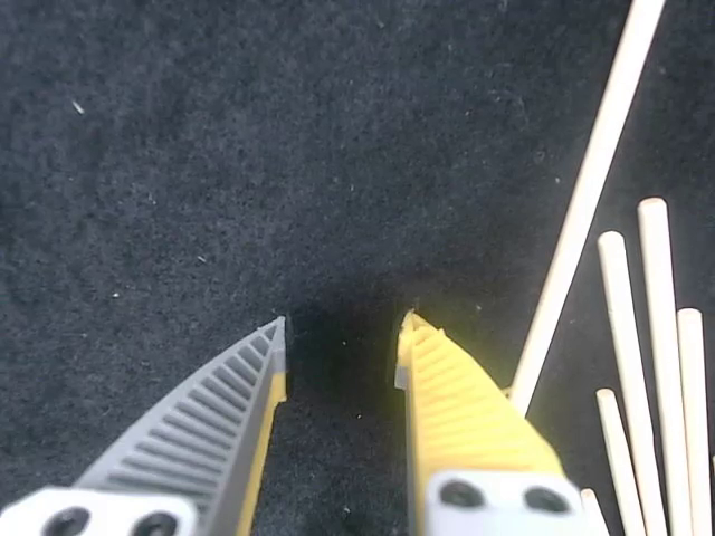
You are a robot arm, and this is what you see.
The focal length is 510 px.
(1) I'm trying to tell which is farther from the camera, point x=198, y=482 or point x=91, y=169. Answer in JSON.
Solution: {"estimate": "point x=91, y=169"}
(2) Point x=150, y=207 is how far from the camera? Give it in inches. Answer in JSON.
Solution: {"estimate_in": 4.7}
(3) Find the depth of point x=66, y=218. Give it in inches. Answer in JSON.
Solution: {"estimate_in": 4.7}
(4) Point x=53, y=461: less than 3 inches from camera? Answer in JSON.
Solution: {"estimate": false}
(5) Need depth of point x=170, y=297 from the camera. Give it in inches. Answer in JSON.
Solution: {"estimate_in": 5.0}
(6) How far does the camera sit from point x=701, y=260? Give it in inches. Answer in JSON.
Solution: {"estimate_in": 5.1}
